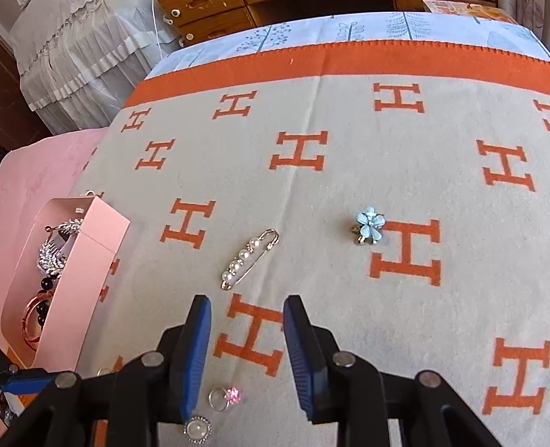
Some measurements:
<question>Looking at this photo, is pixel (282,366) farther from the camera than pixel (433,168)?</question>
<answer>no</answer>
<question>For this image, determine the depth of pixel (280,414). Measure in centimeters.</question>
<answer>14.6</answer>
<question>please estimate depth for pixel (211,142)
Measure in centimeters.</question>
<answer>28.5</answer>
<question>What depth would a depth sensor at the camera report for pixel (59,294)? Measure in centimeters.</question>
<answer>19.6</answer>
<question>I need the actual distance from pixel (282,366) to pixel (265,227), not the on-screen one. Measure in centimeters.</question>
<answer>9.9</answer>
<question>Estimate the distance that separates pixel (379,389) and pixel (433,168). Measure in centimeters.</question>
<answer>17.7</answer>
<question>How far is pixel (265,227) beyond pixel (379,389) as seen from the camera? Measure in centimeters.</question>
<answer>15.0</answer>
